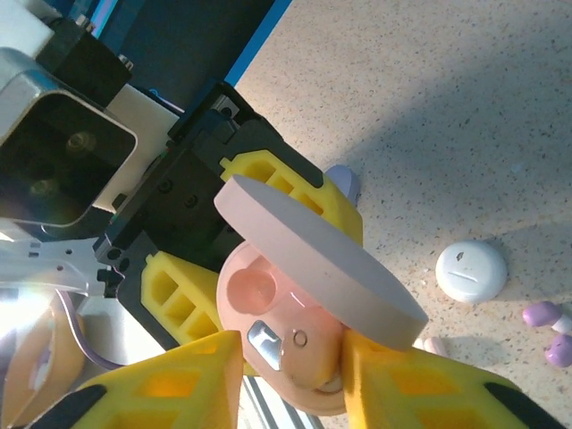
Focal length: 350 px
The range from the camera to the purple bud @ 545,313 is 23 cm.
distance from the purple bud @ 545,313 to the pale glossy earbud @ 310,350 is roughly 22 cm
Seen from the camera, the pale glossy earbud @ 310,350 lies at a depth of 9 cm.
